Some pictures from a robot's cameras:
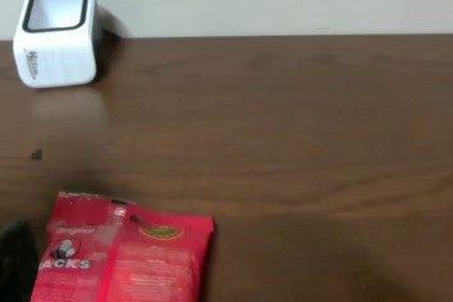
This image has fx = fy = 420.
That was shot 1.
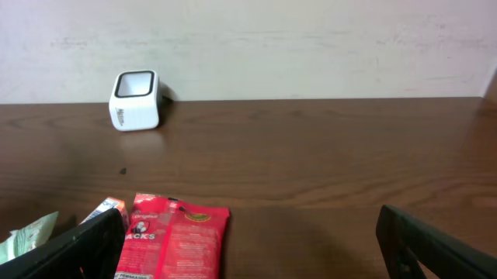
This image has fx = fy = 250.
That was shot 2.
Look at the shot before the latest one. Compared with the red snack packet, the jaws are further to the right in the image.
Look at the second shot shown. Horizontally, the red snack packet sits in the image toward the left.
